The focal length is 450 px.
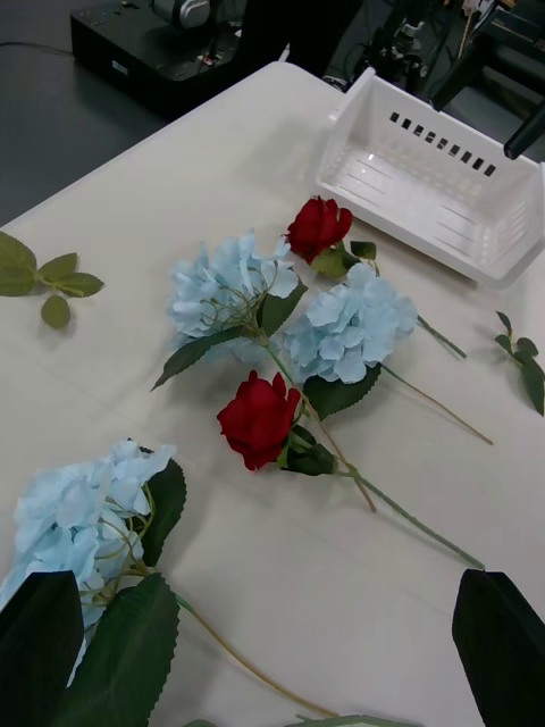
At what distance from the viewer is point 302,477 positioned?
0.449 m

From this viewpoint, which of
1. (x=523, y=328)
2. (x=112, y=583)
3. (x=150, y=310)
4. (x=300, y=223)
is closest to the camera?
(x=112, y=583)

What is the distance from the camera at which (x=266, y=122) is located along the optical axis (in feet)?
2.635

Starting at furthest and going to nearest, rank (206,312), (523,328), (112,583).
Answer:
(523,328) → (206,312) → (112,583)

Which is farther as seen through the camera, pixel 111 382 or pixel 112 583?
pixel 111 382

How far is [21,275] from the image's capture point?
469 millimetres

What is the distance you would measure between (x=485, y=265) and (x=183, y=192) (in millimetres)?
503

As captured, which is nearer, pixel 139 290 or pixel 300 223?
pixel 139 290

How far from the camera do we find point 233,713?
0.329m

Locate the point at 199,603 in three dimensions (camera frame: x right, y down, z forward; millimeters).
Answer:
(-58, 196, 361)

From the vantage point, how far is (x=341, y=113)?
64.4 cm

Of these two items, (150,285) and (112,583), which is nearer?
(112,583)

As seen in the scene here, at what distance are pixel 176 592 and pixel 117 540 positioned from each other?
9.5 cm

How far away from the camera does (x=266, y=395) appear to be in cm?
41.3

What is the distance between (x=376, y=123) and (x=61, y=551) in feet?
2.782

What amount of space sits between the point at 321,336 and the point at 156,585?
0.953ft

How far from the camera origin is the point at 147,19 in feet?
6.831

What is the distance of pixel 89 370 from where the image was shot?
17.47 inches

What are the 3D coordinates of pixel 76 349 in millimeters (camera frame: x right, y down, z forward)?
(-197, -15, 453)

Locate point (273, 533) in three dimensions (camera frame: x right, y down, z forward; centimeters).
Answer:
(0.3, 15.7, 41.0)

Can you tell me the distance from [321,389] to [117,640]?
0.956 ft

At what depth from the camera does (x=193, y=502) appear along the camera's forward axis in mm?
404

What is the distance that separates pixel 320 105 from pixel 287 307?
0.620 m
